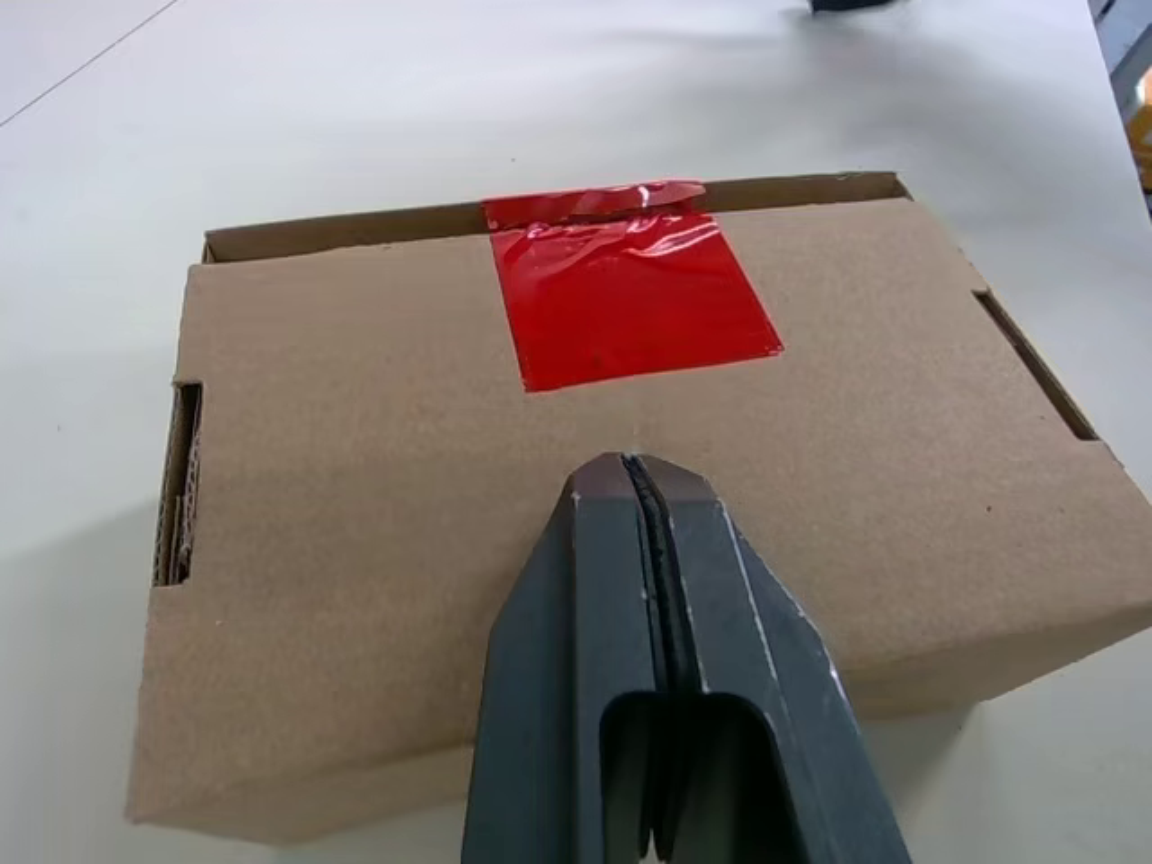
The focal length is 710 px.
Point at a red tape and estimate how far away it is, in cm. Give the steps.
Position in the image: (641, 292)
Endpoints: (504, 297), (737, 262)
Size in pixels = √((737 - 504)² + (297 - 262)²) = 236 px
Real size ≈ 4.4 cm
Depth = focal length × real size / size in pixels = 710 × 4.4 / 236 = 13.2 cm
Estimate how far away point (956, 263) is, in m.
0.135
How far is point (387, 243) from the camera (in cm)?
13.8
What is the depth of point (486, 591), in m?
0.092
